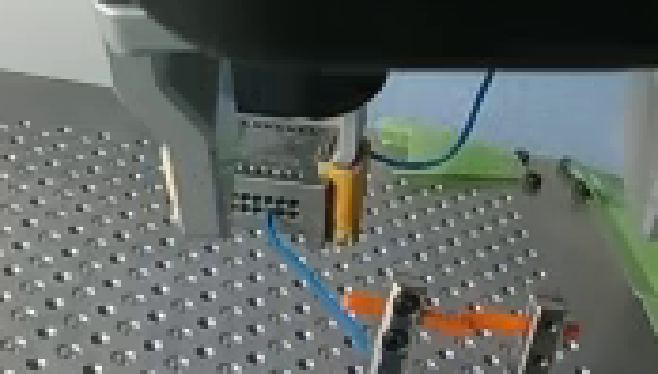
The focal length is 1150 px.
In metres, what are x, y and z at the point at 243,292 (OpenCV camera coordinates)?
(-0.036, 0.045, 0.490)

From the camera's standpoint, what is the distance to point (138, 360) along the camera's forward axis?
1.426ft

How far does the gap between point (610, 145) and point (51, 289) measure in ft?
1.31

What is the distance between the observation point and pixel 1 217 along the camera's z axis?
0.51 meters

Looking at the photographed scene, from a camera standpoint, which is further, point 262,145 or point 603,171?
point 603,171

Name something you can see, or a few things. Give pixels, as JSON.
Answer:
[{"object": "clip", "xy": [398, 307]}]

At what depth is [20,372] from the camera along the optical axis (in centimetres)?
41.5

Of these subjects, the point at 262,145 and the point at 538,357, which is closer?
the point at 538,357

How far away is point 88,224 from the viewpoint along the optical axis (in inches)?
20.37

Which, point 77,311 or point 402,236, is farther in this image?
point 402,236

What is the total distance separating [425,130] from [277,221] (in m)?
0.32

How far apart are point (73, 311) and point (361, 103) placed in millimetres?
171

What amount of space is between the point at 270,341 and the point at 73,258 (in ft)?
0.31

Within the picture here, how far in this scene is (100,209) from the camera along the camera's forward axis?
0.53m

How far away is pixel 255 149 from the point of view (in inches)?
14.43

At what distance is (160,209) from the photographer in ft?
1.77

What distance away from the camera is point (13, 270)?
1.556ft

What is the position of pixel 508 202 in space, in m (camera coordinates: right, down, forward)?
(0.098, 0.008, 0.624)
